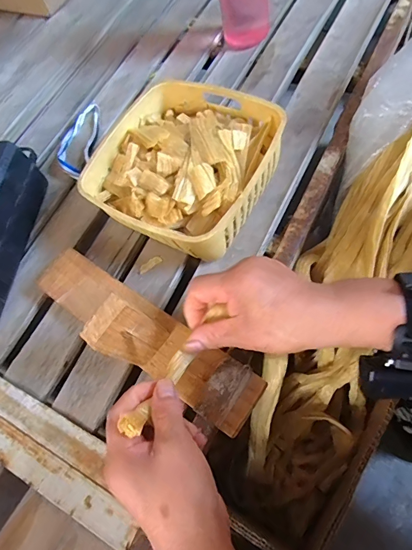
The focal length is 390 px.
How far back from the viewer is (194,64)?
23.42 inches

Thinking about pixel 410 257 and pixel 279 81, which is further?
pixel 279 81

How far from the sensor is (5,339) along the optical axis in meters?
0.451

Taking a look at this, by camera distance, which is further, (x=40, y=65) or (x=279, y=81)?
(x=40, y=65)

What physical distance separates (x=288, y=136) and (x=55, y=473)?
461 millimetres

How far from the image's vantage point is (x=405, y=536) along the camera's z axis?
58.4cm

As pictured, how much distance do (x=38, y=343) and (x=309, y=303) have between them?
31.8 centimetres

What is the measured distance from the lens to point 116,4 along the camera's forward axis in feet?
2.267

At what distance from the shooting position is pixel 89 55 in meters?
0.645

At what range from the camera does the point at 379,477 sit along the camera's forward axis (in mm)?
634

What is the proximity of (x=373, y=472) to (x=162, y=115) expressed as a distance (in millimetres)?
639

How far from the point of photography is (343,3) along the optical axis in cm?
58.4

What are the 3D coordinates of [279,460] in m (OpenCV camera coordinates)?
(0.102, 0.258, 0.539)

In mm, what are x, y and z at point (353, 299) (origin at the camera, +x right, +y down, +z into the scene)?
(106, 18, 277)

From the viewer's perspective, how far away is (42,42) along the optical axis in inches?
26.83

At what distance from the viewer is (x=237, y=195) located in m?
0.364

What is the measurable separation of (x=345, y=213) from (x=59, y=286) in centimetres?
33.9

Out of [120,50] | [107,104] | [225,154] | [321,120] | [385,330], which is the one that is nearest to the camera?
[385,330]

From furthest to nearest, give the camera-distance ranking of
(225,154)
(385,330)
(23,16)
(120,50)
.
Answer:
1. (23,16)
2. (120,50)
3. (225,154)
4. (385,330)

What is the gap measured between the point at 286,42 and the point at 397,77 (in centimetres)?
21.7

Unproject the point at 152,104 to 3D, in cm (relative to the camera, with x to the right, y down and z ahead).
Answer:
(-6.5, -20.4, 46.3)

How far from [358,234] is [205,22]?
0.455 meters
